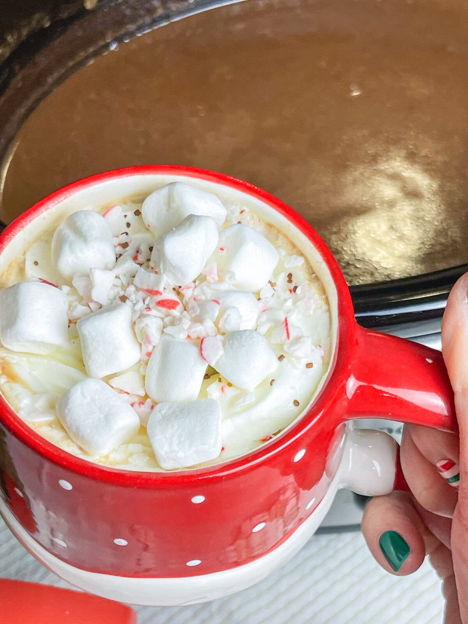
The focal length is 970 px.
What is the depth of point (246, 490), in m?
0.20
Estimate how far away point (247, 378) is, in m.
0.21
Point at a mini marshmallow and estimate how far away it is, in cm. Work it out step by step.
Location: (179, 207)
Endpoints: (142, 211), (221, 202)
Span in pixels = √((221 - 142)² + (211 - 202)²) = 80 px
Physical span ≈ 1.9 cm
Distance from the camera = focal length · physical span / span in pixels = 970 · 1.9 / 80 = 23.0 cm
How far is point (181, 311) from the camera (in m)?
0.22
